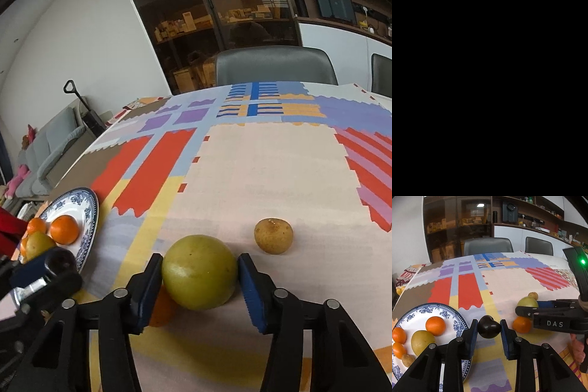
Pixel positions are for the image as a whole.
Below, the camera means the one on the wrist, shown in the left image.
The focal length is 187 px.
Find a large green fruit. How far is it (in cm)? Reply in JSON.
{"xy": [199, 271], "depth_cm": 9.3}
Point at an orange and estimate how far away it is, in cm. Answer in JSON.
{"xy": [161, 311], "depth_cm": 9.9}
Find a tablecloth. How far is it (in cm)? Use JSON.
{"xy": [273, 168], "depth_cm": 18.1}
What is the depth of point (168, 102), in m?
0.454
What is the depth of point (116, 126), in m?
0.467
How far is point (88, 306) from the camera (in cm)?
6.6
